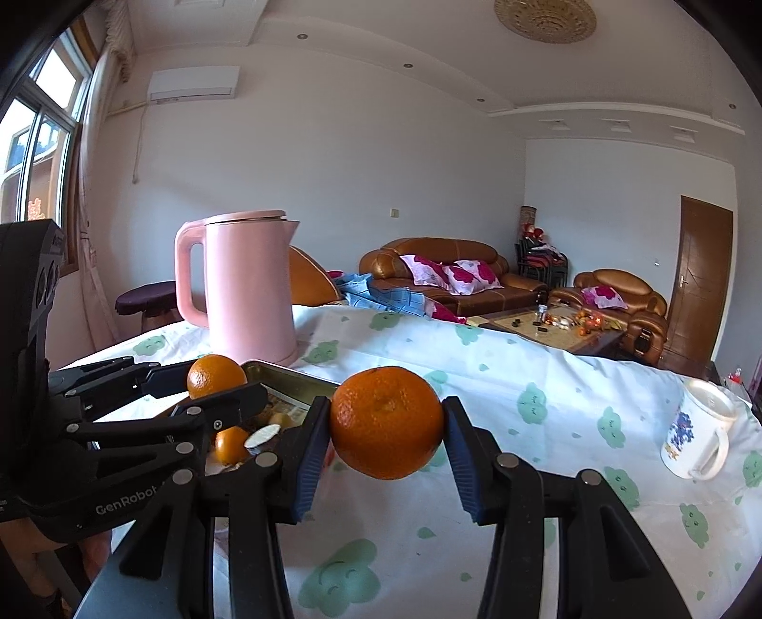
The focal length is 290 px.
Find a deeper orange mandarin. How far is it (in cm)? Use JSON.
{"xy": [386, 422], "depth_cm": 9.8}
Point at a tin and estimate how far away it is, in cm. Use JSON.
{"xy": [291, 376], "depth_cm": 32.1}
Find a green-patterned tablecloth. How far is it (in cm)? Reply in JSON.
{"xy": [547, 395], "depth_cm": 34.2}
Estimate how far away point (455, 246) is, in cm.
315.2
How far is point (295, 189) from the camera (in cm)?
227.1
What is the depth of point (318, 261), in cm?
259.7
